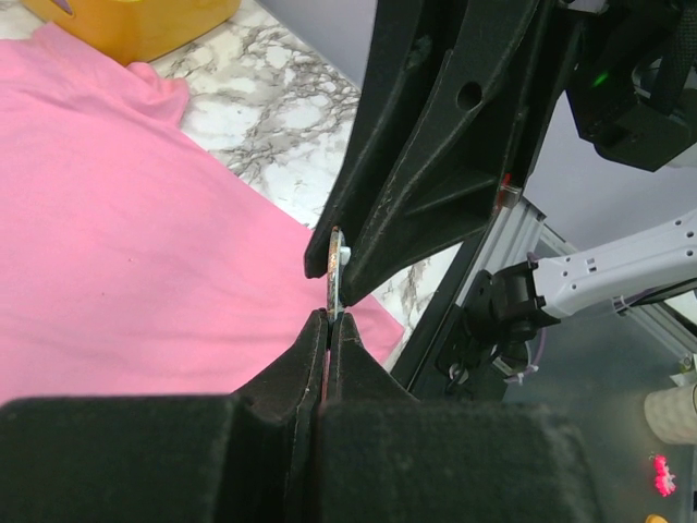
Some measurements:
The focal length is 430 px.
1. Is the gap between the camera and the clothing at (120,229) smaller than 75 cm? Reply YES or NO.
YES
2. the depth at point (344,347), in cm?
10.6 cm
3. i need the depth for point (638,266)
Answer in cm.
42.5 cm
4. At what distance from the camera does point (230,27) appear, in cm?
68.8 cm
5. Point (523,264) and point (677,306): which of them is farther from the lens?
point (677,306)
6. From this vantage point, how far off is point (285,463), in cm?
5.3 cm
